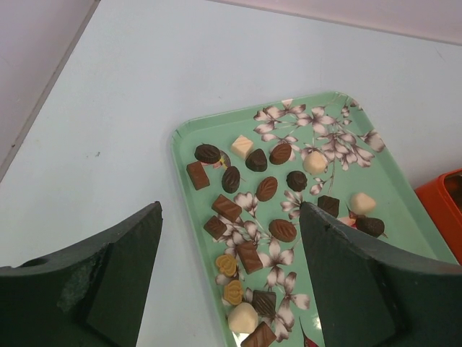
max dimension of the chocolate located at (246, 249) (centimetres) = 3.5
range to the flowery green tray (centimetres) = 44.7
the chocolate located at (246, 249) depth (from camera) (centimetres) = 33.9
the chocolate located at (246, 249) physical width (centimetres) = 2.1
